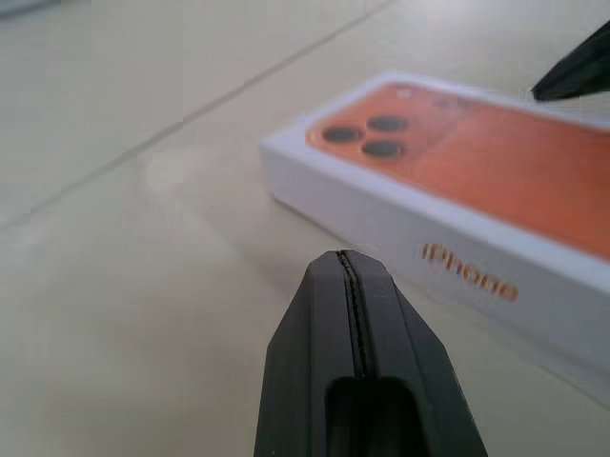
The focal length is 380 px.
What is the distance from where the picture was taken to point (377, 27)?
313mm

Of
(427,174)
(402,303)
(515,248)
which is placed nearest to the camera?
(402,303)

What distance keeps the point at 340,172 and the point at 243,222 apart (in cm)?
4.7

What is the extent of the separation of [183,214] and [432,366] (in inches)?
4.98

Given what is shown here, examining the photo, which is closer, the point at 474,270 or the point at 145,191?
the point at 474,270

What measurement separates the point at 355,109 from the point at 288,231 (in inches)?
2.51

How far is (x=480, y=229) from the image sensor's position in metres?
0.111

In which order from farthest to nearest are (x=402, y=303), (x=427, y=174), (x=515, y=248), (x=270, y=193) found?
(x=270, y=193) > (x=427, y=174) > (x=515, y=248) > (x=402, y=303)

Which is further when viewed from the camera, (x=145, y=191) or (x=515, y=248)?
(x=145, y=191)

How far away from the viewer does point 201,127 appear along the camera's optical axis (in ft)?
0.685

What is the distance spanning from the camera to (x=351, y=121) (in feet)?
0.528

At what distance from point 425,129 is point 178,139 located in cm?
12.7

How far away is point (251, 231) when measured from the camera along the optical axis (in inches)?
6.05

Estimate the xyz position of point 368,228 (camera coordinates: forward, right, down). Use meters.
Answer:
(0.140, 0.023, -0.001)

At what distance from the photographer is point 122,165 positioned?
186mm

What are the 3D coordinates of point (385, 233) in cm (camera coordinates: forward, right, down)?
(13.5, 2.8, 0.1)

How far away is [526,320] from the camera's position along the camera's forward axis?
0.376ft

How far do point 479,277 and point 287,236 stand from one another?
7.2 cm

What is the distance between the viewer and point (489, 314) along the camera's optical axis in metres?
0.123

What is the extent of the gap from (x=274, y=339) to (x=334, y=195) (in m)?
0.078

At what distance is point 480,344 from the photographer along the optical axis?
11.9cm

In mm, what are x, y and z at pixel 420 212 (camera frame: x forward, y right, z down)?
(119, 36, -6)

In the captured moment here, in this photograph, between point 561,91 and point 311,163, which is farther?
point 561,91
